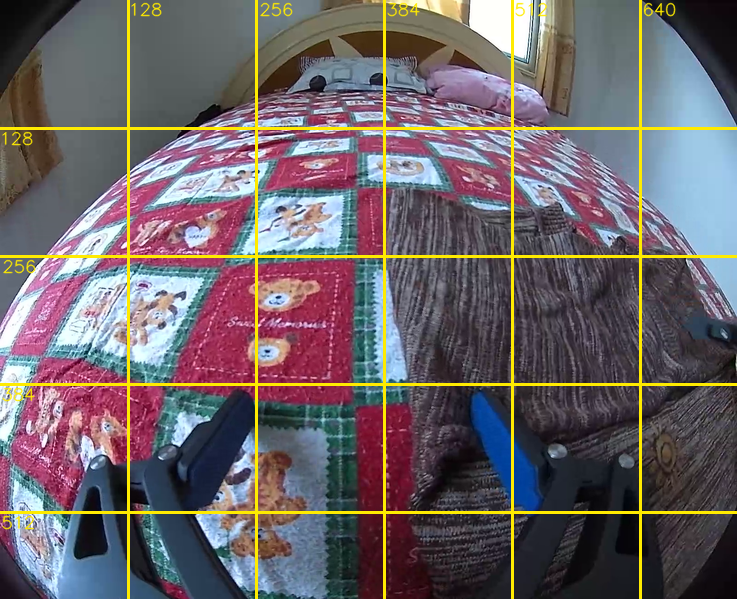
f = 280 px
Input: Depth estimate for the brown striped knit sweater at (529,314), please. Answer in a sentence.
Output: From where the picture was taken, the brown striped knit sweater at (529,314) is about 140 millimetres away.
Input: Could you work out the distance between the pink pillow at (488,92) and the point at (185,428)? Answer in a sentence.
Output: The real-world distance between the pink pillow at (488,92) and the point at (185,428) is approximately 1428 millimetres.
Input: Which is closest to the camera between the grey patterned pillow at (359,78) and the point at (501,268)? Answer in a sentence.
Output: Comparing the grey patterned pillow at (359,78) with the point at (501,268), the nearer to the camera is the point at (501,268).
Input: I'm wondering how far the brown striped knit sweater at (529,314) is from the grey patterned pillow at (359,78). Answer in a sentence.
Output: From the grey patterned pillow at (359,78) to the brown striped knit sweater at (529,314) it is 1308 millimetres.
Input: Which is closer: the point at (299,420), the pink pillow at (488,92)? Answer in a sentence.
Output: Comparing the point at (299,420) and the pink pillow at (488,92), the smaller distance from the camera belongs to the point at (299,420).
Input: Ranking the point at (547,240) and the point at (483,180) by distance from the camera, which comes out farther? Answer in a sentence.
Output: For the point at (547,240) versus the point at (483,180), the deeper object is the point at (483,180).
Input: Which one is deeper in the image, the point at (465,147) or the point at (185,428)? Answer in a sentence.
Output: Given the point at (185,428) and the point at (465,147), the farther one from the lens is the point at (465,147).
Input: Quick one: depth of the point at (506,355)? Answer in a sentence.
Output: Looking through the camera, the point at (506,355) is about 124 millimetres away.
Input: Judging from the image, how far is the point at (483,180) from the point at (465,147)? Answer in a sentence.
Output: The estimated distance from the point at (465,147) to the point at (483,180) is 153 millimetres.
